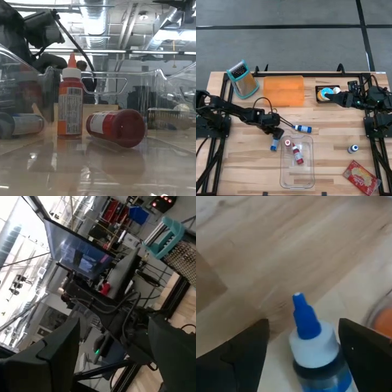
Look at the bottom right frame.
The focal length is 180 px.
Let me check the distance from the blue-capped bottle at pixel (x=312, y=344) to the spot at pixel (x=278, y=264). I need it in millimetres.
approximately 50 millimetres
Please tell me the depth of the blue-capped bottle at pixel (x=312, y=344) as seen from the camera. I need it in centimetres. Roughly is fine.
approximately 10 centimetres
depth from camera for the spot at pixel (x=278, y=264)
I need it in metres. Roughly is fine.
approximately 0.11 metres
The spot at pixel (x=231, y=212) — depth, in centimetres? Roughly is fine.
approximately 9 centimetres
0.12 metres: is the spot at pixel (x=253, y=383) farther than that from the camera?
no
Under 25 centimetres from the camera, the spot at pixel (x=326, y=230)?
yes
